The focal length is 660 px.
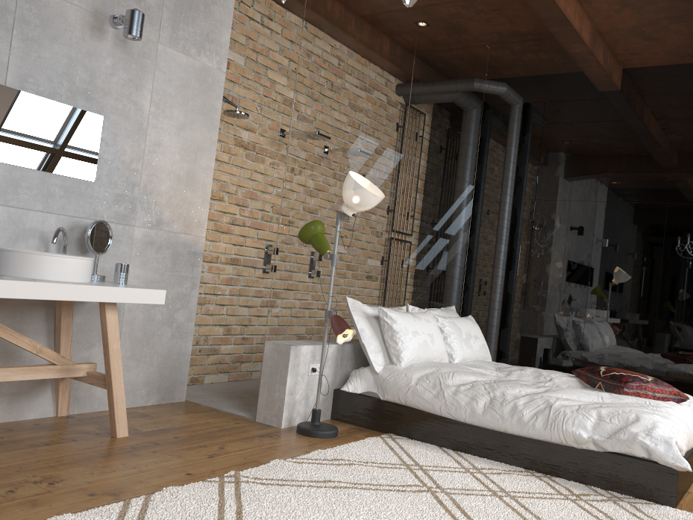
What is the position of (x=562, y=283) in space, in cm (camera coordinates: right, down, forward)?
(222, 25, 679)

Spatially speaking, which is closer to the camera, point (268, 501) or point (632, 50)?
point (268, 501)

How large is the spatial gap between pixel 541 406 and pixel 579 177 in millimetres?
3763

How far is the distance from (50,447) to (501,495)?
212cm

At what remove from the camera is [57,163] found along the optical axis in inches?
140

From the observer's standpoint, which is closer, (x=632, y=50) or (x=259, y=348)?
(x=259, y=348)

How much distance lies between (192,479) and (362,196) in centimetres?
180

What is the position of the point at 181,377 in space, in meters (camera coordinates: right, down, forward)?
(-1.09, 0.78, 4.41)

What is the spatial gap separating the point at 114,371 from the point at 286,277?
1.25 metres

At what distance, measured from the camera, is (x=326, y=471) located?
3182 mm

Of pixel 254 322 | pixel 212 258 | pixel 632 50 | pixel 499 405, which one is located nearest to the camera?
pixel 499 405

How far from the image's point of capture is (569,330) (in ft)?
22.0

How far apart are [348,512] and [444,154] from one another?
3892 millimetres

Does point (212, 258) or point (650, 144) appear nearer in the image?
point (212, 258)

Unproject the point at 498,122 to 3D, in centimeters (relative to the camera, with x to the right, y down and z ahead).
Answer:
(170, -153, 734)

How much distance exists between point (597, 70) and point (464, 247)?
206cm

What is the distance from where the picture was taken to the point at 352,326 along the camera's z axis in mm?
4885

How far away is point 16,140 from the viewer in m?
3.37

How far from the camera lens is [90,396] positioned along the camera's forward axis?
3.85 m

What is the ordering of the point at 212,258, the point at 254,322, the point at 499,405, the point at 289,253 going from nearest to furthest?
the point at 499,405 < the point at 289,253 < the point at 212,258 < the point at 254,322

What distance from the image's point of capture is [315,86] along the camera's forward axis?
4.31 m

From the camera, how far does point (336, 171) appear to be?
4.57 meters

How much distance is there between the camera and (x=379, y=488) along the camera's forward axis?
3.01m
